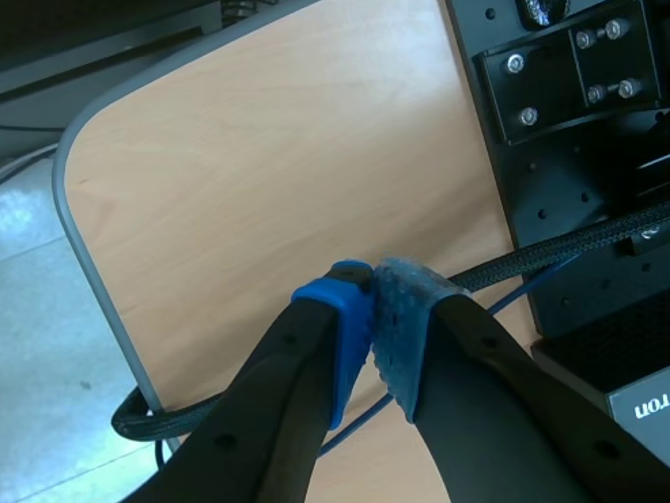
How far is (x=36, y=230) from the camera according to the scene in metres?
0.92

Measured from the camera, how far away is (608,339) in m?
0.32

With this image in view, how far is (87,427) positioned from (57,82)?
0.73 m

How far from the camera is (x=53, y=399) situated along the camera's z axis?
966mm

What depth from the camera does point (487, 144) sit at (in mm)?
318

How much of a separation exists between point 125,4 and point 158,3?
2.5 cm

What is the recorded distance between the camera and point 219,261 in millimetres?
301

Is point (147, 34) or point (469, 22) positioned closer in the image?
point (469, 22)

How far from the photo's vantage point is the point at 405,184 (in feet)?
1.03

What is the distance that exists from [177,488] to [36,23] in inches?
17.97

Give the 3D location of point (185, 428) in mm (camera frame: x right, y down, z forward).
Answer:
(-84, 99, 294)

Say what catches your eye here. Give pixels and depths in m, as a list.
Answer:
- black perforated mount (593, 49): 0.287 m

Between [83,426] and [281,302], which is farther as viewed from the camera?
[83,426]

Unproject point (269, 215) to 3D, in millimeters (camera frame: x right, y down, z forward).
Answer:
(-37, -20, 301)

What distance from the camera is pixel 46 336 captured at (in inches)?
37.26

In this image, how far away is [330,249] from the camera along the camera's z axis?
0.31 meters

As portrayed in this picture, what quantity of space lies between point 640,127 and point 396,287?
10.87 inches

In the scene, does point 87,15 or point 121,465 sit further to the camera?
point 121,465
